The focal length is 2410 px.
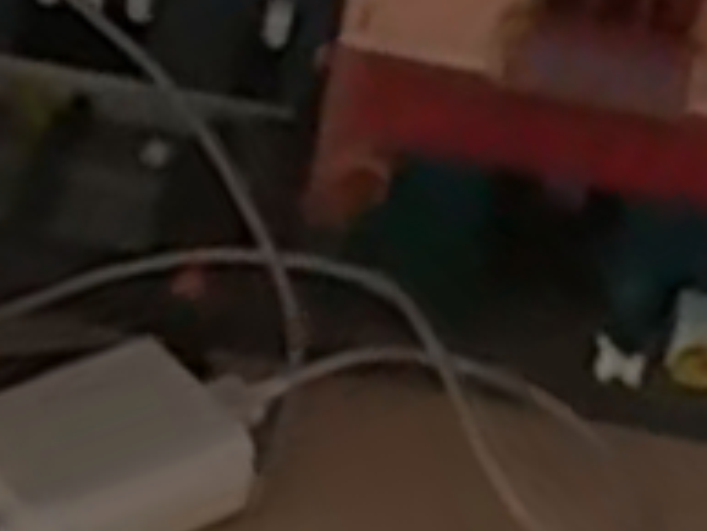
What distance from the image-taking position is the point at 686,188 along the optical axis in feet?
1.916

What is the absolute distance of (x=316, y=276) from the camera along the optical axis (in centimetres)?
58.7

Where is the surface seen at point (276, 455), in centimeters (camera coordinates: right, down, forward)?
(-1.8, 4.4, 55.7)

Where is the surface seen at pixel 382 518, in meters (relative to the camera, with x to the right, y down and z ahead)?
(0.007, 0.058, 0.557)

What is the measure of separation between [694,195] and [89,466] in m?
0.164

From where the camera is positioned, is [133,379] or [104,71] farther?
[104,71]

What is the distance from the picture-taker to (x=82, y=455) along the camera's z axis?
527 millimetres

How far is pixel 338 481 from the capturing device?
560mm

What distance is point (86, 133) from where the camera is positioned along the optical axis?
2.028 feet

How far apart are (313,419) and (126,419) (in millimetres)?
49

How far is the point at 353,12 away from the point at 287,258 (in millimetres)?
63

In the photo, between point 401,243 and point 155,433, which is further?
point 401,243

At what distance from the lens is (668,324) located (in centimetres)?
61.0

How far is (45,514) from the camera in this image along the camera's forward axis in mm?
513

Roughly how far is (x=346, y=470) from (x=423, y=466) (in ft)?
0.064

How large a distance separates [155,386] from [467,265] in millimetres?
92

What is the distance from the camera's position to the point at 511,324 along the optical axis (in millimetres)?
614

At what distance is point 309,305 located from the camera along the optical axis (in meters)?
0.586

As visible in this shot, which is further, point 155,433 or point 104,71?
point 104,71

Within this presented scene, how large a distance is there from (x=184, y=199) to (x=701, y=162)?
0.126 meters

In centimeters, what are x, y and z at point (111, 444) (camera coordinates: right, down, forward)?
(-5.3, 4.0, 53.0)
